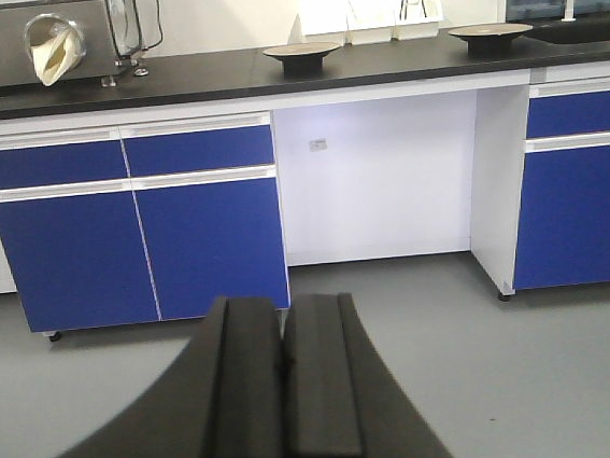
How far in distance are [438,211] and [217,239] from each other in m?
0.827

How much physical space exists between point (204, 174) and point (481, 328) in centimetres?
92.0

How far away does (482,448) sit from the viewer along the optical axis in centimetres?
123.2

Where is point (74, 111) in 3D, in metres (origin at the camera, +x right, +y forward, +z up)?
(-0.575, 1.296, 0.293)

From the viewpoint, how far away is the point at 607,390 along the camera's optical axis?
4.471 feet

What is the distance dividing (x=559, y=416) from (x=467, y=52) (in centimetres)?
94.5

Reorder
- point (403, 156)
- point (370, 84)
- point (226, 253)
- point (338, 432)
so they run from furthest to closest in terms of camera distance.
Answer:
1. point (403, 156)
2. point (226, 253)
3. point (370, 84)
4. point (338, 432)

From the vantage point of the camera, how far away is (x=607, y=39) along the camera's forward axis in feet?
5.937

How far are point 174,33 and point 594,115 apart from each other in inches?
55.41

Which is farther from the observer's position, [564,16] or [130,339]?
[564,16]

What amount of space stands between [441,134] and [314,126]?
0.424m

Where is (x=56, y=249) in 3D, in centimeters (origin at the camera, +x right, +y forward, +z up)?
(-70.1, 148.3, -5.8)

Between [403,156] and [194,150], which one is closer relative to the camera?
[194,150]

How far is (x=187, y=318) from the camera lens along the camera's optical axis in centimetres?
174.3

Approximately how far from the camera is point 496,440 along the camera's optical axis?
4.107 feet

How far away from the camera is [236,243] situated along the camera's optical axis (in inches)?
59.53

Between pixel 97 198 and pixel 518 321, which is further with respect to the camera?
pixel 518 321

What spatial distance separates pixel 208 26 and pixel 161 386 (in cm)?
202.6

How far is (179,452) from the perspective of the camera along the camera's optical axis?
0.226ft

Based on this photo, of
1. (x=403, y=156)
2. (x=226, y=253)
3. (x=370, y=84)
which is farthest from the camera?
(x=403, y=156)

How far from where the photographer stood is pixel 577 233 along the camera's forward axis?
155.6cm

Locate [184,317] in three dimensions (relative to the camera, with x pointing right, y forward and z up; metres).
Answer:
(-0.364, 1.608, -0.266)

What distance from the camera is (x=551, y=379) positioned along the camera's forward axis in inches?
55.53
